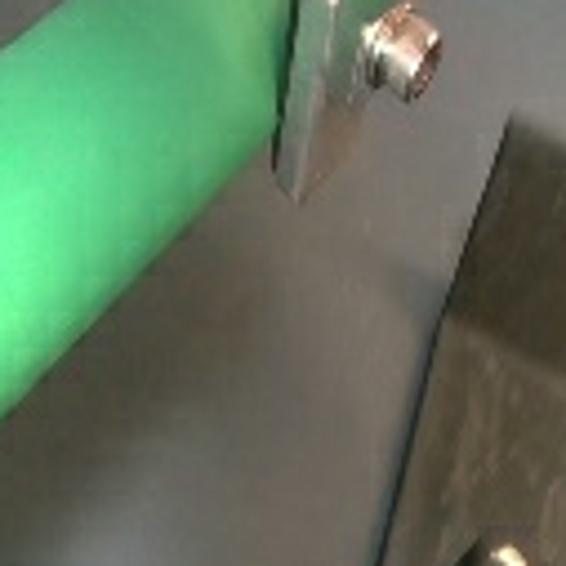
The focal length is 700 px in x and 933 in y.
(1) If I'm looking through this camera, how far away is the spot at (189, 176)?
(A) 13.3 centimetres
(B) 6.4 centimetres
(C) 58.3 centimetres
(D) 27.9 centimetres
Solution: (A) 13.3 centimetres
(2) For the log: distance between the spot at (149, 412) and the spot at (189, 176)?
(A) 5.7 centimetres
(B) 9.9 centimetres
Solution: (A) 5.7 centimetres
(3) What's the distance from my viewpoint to the spot at (372, 389)?
(A) 9.3 centimetres
(B) 18.3 centimetres
Solution: (B) 18.3 centimetres
(4) The spot at (505, 247) — depth?
(A) 18.1 centimetres
(B) 9.2 centimetres
(C) 12.9 centimetres
Solution: (A) 18.1 centimetres
(5) Checking: how far is the spot at (434, 470) from my camera right now?
(A) 11.7 centimetres
(B) 17.0 centimetres
Solution: (B) 17.0 centimetres
(6) Find the distance between the spot at (216, 434) and the camera.
(A) 17.2 centimetres
(B) 9.7 centimetres
(C) 3.1 centimetres
(D) 5.5 centimetres
Solution: (A) 17.2 centimetres
(7) Find the depth of the spot at (519, 332).
(A) 8.5 centimetres
(B) 18.4 centimetres
Solution: (B) 18.4 centimetres
